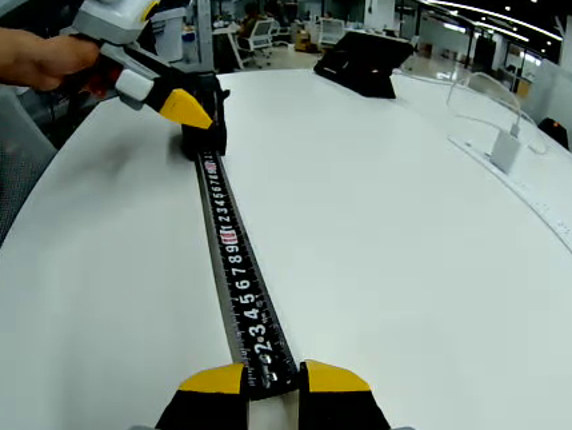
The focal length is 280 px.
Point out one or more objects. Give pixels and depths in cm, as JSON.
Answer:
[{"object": "case", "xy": [207, 132], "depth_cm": 27.0}, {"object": "blade", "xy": [234, 266], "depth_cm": 16.2}]

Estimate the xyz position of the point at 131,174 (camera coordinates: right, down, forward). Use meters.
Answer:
(-0.161, -0.044, 0.262)

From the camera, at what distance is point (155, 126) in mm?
365

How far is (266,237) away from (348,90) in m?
0.426

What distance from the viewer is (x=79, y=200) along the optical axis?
0.227 metres

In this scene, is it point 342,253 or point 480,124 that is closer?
point 342,253

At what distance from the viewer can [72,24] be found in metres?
0.162

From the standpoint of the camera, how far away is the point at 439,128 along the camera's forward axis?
384mm

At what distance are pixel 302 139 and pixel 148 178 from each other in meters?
0.174

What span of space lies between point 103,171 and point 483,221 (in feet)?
1.314

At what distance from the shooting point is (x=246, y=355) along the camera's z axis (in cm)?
11.3

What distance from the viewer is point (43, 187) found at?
0.251 m

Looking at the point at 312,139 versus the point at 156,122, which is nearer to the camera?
the point at 312,139

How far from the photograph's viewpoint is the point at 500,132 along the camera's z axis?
296mm

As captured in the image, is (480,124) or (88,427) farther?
(480,124)

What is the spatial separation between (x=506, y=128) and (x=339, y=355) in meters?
0.612

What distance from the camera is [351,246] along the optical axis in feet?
0.634

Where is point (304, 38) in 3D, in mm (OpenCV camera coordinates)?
(371, -3265, 4483)
